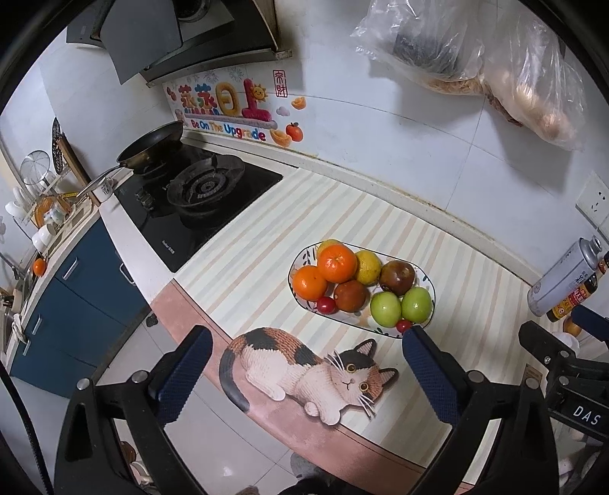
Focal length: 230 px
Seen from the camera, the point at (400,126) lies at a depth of 40 centimetres.
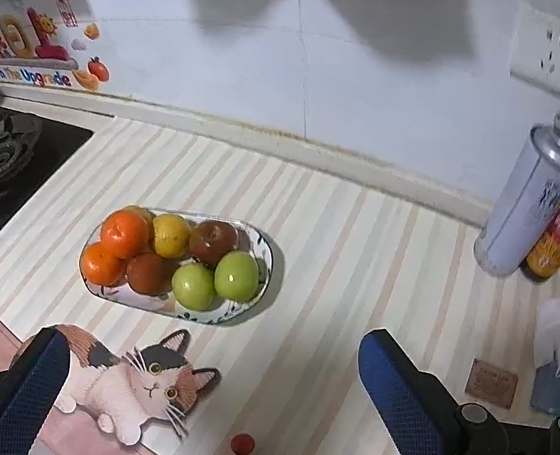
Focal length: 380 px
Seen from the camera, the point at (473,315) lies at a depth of 46 centimetres.
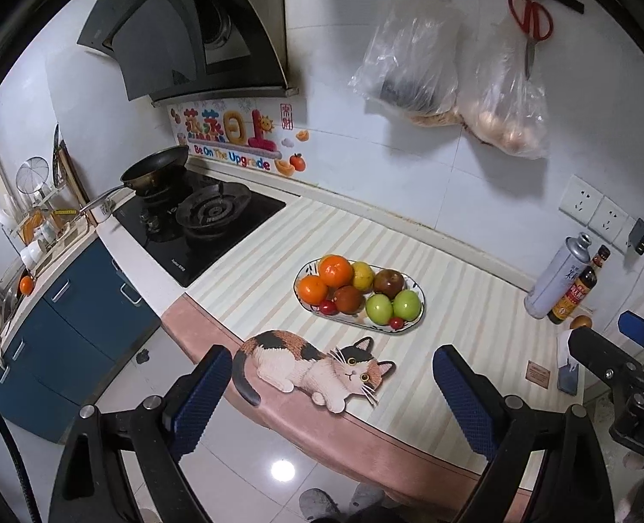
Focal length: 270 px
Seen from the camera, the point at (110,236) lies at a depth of 77 centimetres.
